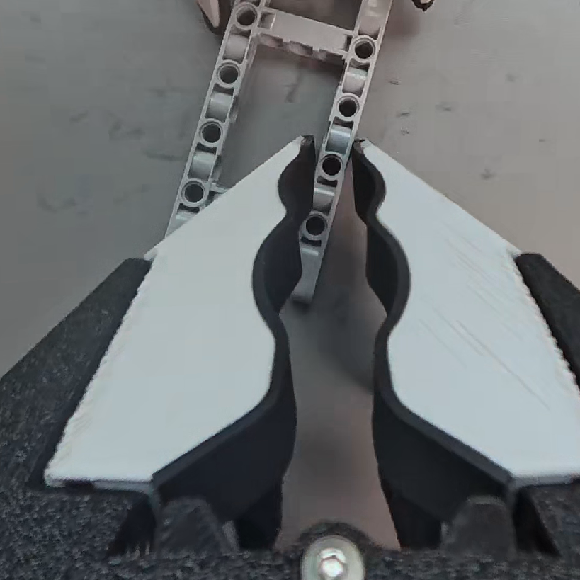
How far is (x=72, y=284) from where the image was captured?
157 millimetres

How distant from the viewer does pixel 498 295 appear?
86 millimetres

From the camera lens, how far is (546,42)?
0.478 ft

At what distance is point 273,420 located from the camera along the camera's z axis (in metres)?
0.07

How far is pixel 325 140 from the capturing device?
148mm

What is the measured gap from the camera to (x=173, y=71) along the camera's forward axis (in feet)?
0.50

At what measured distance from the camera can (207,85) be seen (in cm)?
15.1

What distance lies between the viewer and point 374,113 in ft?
0.49
